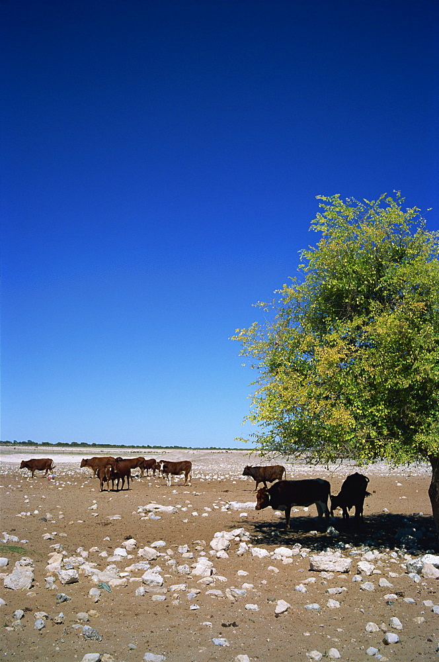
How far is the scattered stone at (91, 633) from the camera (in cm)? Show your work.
Endpoints: (81, 634), (99, 634)
Physical size ≈ 24.4 cm
Apparent size = 99 - 81 = 18 px
Focal length ≈ 500 px
Depth = focal length · physical size / apparent size = 500 · 24.4 / 18 = 677.8 cm
